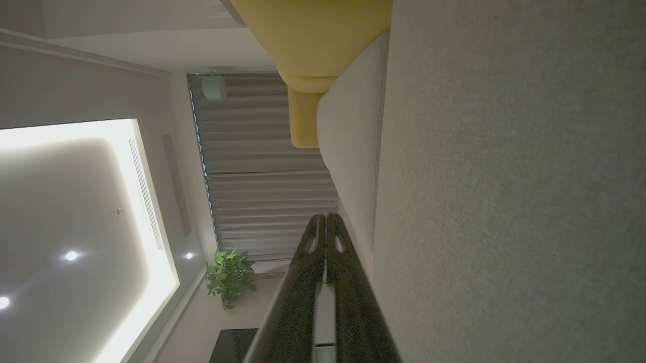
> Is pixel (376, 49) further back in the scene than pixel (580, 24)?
yes
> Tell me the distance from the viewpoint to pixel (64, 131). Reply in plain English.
Roughly 1.94 meters.
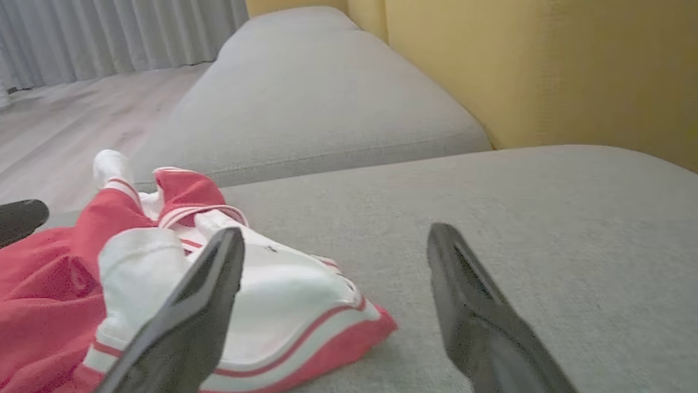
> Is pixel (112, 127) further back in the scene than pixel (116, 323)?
yes
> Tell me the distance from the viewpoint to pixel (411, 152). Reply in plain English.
Roughly 0.64 meters.
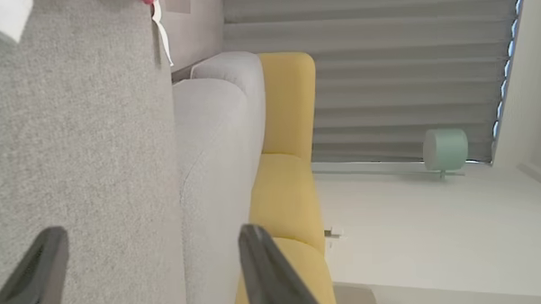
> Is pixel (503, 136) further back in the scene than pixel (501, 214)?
yes
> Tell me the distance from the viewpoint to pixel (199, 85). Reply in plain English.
Roughly 1.39 meters.
